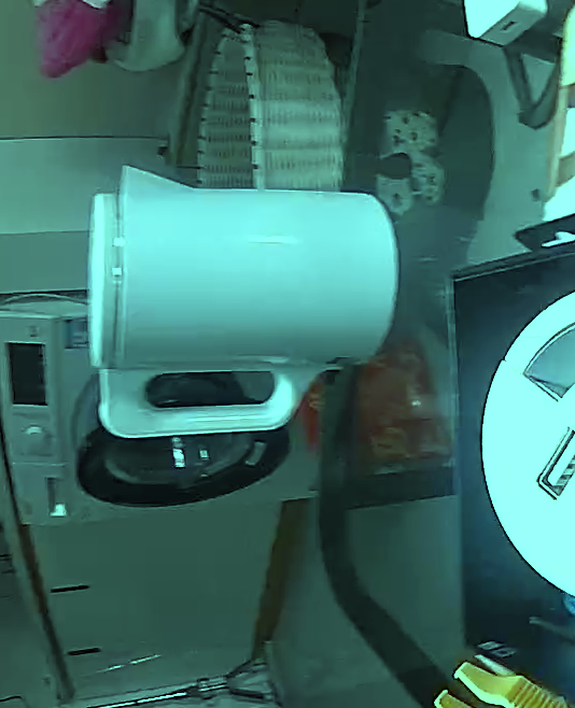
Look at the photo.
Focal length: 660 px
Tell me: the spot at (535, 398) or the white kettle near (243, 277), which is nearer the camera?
spot at (535, 398)

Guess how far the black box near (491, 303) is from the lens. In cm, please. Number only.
27.9

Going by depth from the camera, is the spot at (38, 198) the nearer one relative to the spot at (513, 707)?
no

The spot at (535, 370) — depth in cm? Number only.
11.5

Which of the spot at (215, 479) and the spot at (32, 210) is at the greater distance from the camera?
spot at (215, 479)

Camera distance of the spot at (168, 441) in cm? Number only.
151.5

